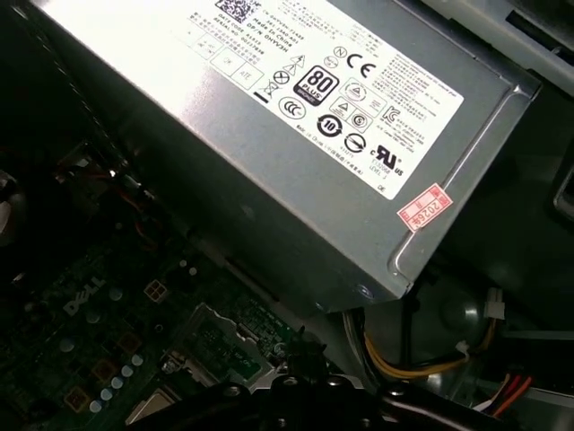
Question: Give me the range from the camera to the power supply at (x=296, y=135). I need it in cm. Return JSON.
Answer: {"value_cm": 9}

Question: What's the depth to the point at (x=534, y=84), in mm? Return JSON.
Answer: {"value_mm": 107}

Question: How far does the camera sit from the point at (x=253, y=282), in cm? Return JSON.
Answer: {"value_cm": 22}

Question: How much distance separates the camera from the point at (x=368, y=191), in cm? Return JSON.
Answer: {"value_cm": 9}

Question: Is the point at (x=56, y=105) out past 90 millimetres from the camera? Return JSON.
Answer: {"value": true}

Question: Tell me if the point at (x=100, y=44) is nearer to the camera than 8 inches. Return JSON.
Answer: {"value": true}

